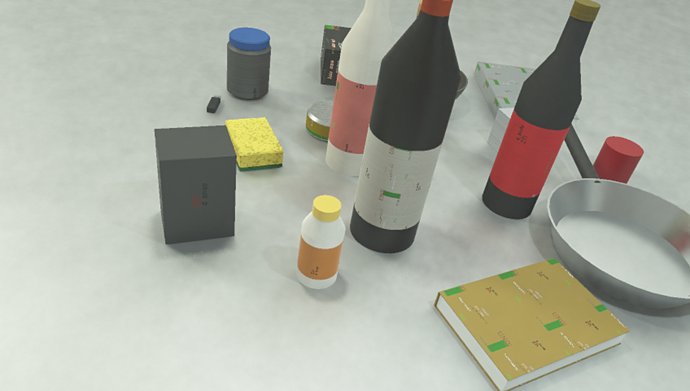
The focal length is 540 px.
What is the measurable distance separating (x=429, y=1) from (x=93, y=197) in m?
0.48

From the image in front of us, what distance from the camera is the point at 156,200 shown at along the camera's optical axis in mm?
710

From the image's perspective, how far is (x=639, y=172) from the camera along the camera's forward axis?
0.95m

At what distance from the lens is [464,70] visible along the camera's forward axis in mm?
1208

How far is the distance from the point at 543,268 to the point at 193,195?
0.43m

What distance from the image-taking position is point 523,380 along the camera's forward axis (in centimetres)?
55.7

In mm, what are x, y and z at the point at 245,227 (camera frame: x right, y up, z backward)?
(-127, -41, -693)

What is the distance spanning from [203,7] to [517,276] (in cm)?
99.3

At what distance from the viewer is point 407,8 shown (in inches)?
59.16

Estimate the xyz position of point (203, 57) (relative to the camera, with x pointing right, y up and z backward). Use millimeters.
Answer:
(-278, 272, -1073)

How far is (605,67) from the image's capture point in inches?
53.29

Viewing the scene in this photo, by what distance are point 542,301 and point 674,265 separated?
0.845 ft

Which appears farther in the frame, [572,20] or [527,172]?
[527,172]

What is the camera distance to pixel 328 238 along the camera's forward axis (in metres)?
0.58

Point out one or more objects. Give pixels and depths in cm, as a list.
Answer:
- cylinder [617,159]: 87.6 cm
- pan [621,236]: 78.6 cm
- bottle [540,121]: 69.7 cm

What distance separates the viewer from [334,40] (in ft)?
3.43

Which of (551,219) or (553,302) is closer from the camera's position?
(553,302)

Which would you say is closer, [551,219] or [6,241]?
[6,241]
